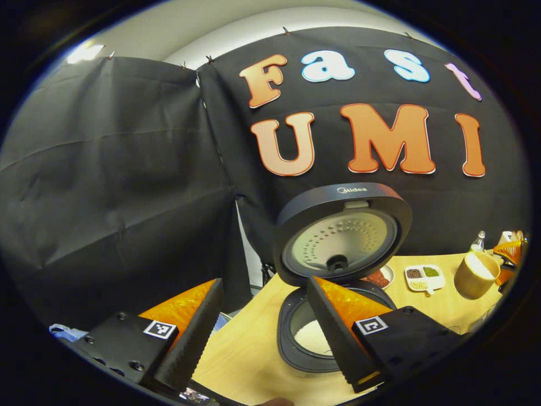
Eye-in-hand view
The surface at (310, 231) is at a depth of 261 mm.
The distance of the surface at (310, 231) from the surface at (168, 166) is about 684 mm.
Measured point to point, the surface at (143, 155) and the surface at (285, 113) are 645 mm apart.
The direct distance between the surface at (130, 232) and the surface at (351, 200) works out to 645 mm.
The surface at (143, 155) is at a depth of 557 mm.
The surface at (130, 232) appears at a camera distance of 471 mm.
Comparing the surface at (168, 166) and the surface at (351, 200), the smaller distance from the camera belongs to the surface at (351, 200).
